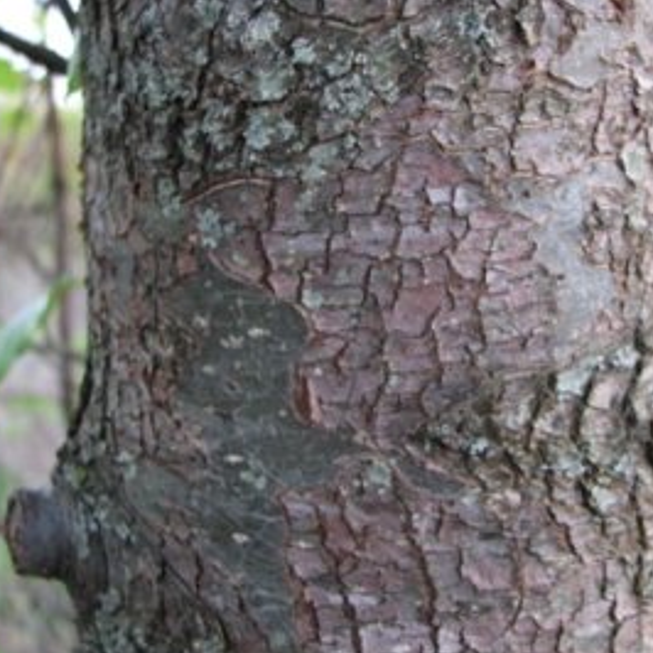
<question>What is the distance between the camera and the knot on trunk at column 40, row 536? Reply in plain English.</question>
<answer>Estimated at 68.5 centimeters.</answer>
